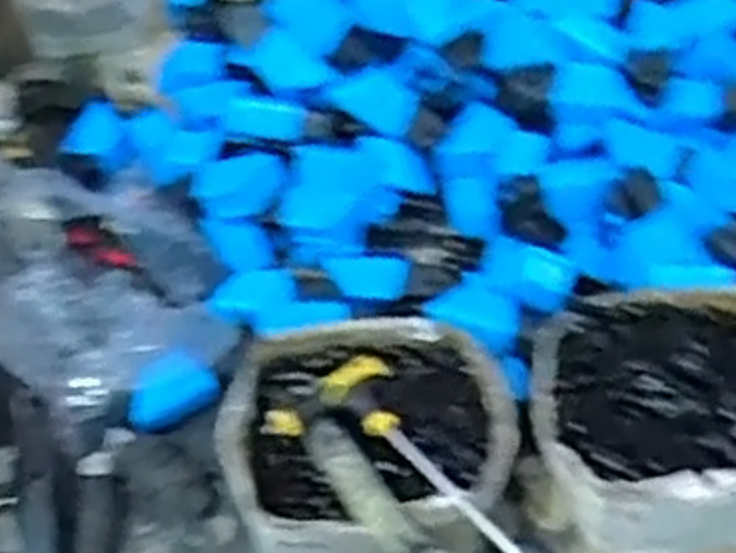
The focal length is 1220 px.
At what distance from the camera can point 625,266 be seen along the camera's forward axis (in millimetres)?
802

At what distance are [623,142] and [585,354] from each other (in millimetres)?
184

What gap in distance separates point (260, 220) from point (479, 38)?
205mm

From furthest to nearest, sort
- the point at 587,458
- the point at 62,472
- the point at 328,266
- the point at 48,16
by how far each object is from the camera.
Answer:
the point at 48,16 → the point at 328,266 → the point at 62,472 → the point at 587,458

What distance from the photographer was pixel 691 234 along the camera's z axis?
2.628 feet

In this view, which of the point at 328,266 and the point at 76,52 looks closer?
the point at 328,266

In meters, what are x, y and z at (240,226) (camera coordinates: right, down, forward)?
(-0.090, -0.035, 0.863)

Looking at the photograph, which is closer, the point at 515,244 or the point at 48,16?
the point at 515,244

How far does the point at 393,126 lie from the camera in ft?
2.81

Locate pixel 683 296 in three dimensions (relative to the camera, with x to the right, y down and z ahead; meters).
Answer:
(0.196, 0.013, 0.758)

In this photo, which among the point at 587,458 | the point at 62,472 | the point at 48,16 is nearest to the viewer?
the point at 587,458

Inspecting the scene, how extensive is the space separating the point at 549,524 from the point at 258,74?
0.39m

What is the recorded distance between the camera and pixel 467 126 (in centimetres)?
88.3

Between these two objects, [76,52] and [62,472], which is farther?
[76,52]

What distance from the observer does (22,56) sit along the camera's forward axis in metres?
1.03

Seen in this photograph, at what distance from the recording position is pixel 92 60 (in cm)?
101.2

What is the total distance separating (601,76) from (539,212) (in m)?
0.11

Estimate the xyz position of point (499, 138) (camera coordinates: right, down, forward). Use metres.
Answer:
(0.094, -0.098, 0.877)

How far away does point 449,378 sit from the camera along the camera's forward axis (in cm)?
74.4

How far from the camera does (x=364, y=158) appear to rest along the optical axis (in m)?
0.89

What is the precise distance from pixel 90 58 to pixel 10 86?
0.257 feet

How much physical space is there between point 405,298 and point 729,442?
0.24 metres

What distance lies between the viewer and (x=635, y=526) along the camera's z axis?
703 millimetres
